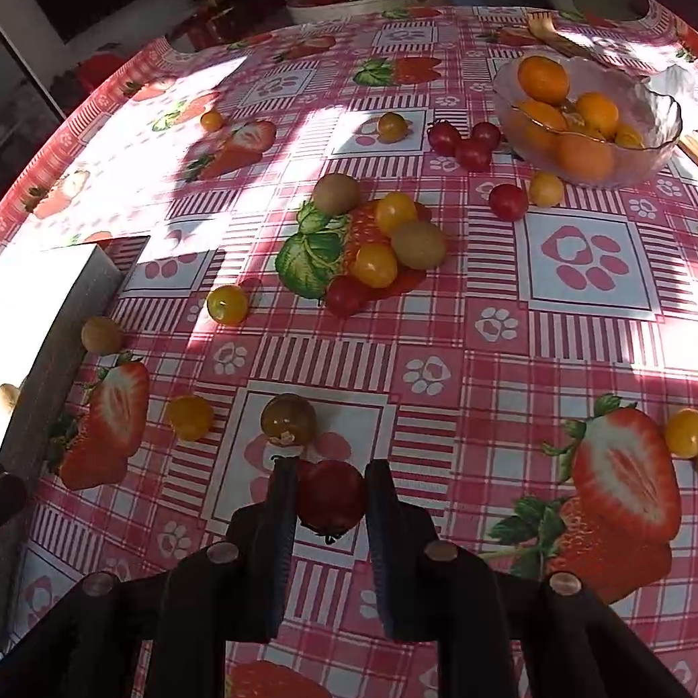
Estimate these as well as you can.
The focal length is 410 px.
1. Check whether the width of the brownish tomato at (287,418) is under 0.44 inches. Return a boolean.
False
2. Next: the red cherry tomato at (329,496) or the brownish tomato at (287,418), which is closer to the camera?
That would be the red cherry tomato.
